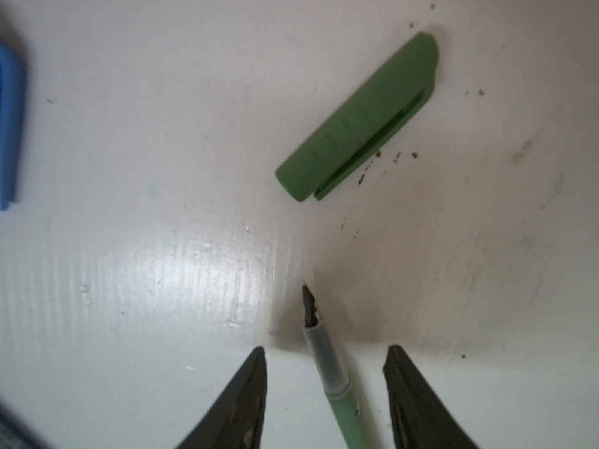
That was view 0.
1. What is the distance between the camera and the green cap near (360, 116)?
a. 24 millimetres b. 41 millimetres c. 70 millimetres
c. 70 millimetres
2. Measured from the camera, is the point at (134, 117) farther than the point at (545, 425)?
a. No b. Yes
a. No
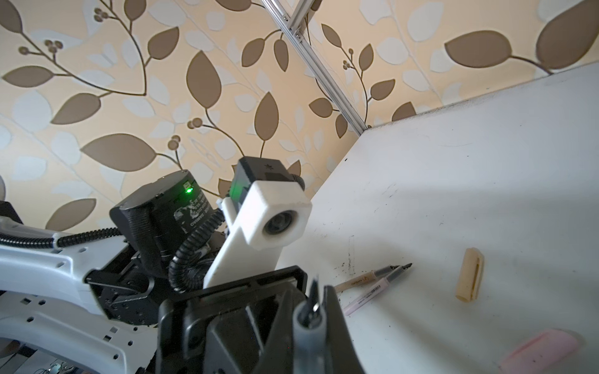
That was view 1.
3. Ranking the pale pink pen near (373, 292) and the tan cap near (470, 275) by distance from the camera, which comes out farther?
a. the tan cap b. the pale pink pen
b. the pale pink pen
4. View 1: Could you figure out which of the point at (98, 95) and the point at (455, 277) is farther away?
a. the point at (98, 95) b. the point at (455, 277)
a. the point at (98, 95)
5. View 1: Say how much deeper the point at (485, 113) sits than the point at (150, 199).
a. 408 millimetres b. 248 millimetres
b. 248 millimetres
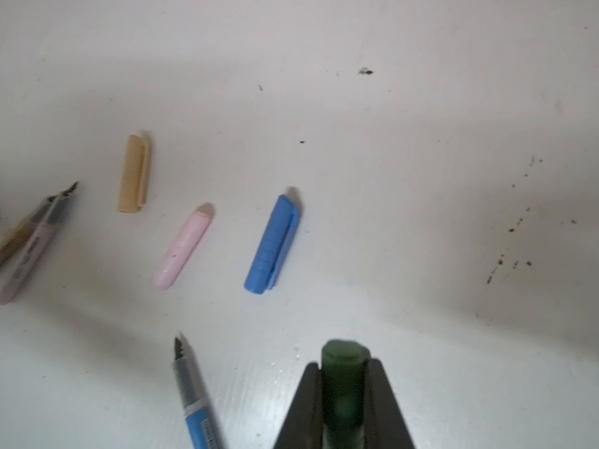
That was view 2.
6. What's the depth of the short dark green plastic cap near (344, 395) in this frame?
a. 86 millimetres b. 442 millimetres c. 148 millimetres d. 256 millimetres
a. 86 millimetres
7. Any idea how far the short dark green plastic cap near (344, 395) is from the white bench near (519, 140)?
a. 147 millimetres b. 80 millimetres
a. 147 millimetres
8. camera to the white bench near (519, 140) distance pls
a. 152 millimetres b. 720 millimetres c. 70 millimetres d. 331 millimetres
a. 152 millimetres
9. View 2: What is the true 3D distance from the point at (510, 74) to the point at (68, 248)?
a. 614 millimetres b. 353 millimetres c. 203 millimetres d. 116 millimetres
b. 353 millimetres
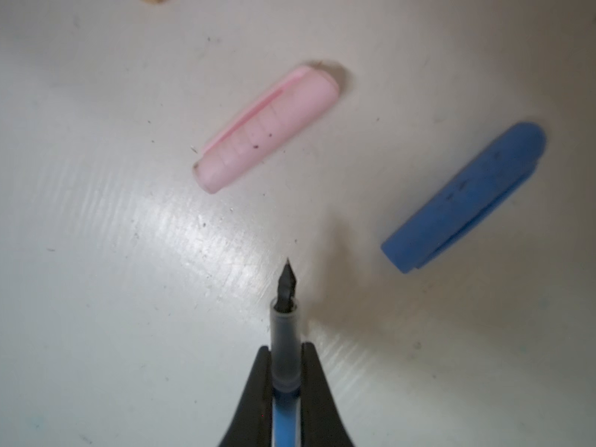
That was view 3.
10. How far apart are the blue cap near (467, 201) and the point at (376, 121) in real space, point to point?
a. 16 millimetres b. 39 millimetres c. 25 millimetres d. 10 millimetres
b. 39 millimetres
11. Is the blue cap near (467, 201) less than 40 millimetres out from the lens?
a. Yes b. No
b. No
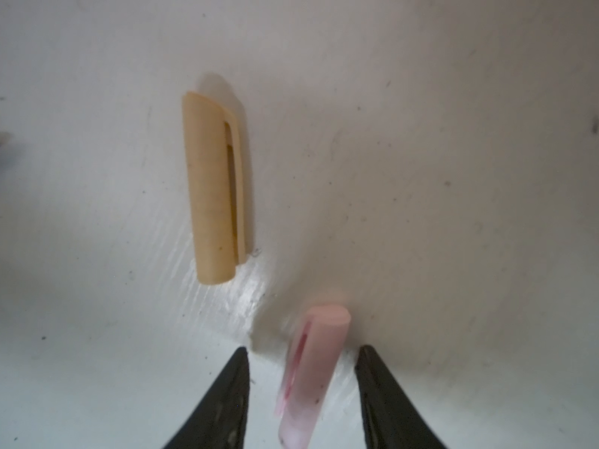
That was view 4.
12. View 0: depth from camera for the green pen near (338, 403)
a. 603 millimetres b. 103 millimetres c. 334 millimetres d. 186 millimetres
b. 103 millimetres
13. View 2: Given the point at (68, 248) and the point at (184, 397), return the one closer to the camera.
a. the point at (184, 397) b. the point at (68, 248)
a. the point at (184, 397)
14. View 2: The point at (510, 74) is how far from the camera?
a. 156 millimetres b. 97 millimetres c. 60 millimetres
a. 156 millimetres
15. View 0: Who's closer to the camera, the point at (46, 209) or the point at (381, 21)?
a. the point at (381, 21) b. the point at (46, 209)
a. the point at (381, 21)
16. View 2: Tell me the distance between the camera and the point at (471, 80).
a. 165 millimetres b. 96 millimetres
a. 165 millimetres
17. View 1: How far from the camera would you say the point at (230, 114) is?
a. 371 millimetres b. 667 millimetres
b. 667 millimetres
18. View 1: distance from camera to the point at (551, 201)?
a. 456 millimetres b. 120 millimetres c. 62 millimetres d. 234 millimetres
d. 234 millimetres
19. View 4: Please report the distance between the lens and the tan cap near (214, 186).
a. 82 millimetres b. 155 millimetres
a. 82 millimetres
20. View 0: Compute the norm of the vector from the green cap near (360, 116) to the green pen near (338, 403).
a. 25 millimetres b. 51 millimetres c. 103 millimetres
c. 103 millimetres
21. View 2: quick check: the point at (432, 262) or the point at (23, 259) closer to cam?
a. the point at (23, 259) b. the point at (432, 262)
b. the point at (432, 262)
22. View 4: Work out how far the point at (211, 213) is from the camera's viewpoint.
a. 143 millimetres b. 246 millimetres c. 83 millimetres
c. 83 millimetres
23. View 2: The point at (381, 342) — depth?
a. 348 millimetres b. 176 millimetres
b. 176 millimetres
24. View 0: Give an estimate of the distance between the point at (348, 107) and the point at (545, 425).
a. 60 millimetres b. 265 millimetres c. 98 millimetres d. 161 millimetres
d. 161 millimetres
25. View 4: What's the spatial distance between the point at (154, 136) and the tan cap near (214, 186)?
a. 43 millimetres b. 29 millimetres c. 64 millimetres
b. 29 millimetres
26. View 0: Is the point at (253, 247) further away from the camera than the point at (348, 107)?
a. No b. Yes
b. Yes
